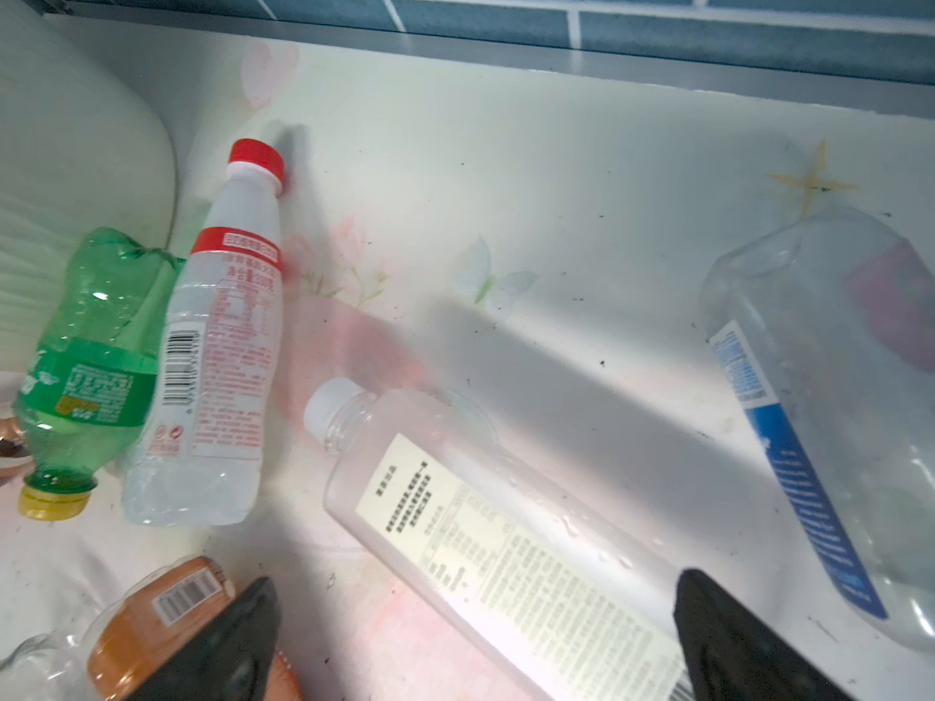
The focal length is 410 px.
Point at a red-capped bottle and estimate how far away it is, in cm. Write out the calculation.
Location: (233, 332)
Opposite edges: (181, 524), (275, 149)
Apparent size = √((275 − 181)² + (524 − 149)²) = 387 px
Real size ≈ 20.2 cm
Distance = focal length × real size ÷ apparent size = 410 × 20.2 ÷ 387 = 21.4 cm
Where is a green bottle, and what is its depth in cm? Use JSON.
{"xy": [89, 371], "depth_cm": 22.2}
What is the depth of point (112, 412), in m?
0.23
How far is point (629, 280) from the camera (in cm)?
19.5
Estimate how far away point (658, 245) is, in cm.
19.4
